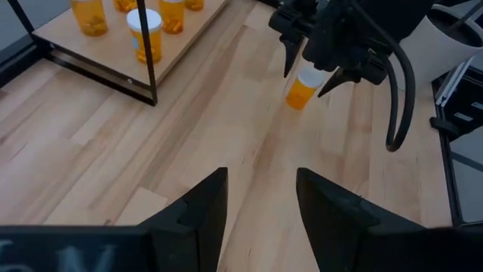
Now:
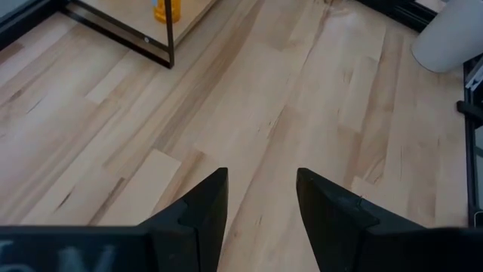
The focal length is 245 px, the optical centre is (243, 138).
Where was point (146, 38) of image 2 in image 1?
[129, 79]
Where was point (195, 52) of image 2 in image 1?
[177, 88]
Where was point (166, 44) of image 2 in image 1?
[148, 83]
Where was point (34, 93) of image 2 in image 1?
[18, 139]
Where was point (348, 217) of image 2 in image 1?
on the gripper
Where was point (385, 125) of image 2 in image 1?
[365, 145]
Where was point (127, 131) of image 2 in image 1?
[112, 171]
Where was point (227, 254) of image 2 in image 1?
out of view
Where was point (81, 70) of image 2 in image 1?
[65, 113]
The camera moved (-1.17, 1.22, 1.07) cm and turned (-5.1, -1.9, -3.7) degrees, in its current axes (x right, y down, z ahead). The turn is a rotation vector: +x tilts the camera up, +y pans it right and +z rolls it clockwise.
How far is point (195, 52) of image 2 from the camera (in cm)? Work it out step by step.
Same point in image 1: (177, 88)
Lens distortion: small
Without the rotation = (177, 88) rotated by (5.1, 1.9, 3.7) degrees = (188, 61)
Shift in y = 61 - 52 = 9 px, too small to triangulate
Depth ~ 40.3 cm
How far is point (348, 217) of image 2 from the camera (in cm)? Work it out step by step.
Same point in image 1: it moves with the camera, so can't triangulate
Depth ~ 6.6 cm
